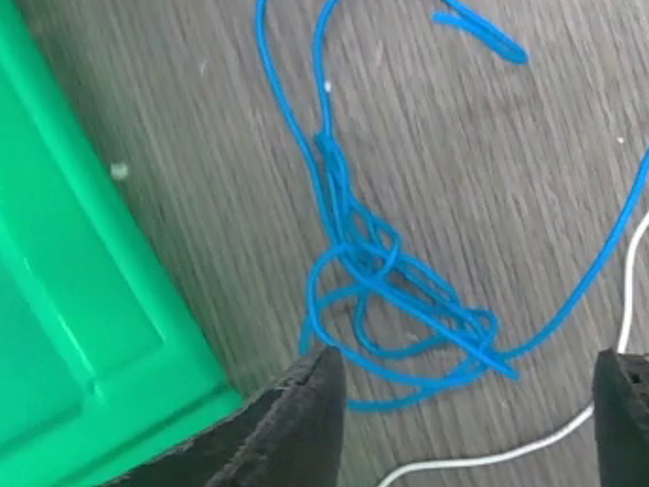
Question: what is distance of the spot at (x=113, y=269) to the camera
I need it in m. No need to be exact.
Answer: 0.20

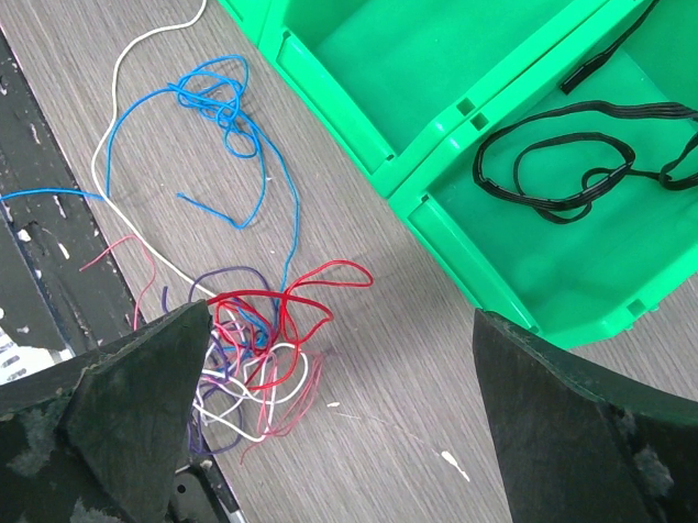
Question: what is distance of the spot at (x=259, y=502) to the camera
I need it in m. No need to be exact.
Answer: 0.33

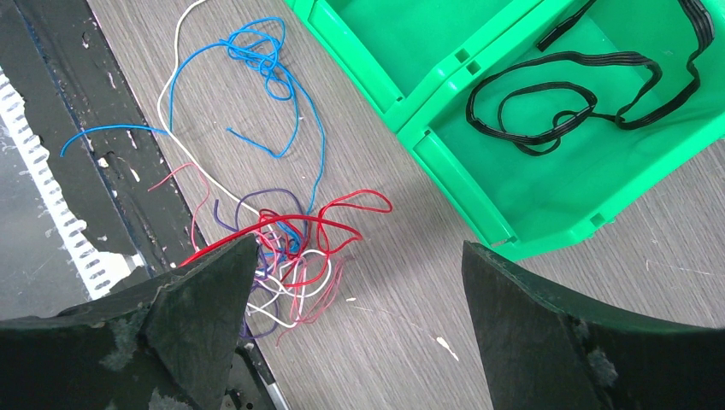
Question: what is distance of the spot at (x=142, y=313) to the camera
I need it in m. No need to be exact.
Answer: 0.08

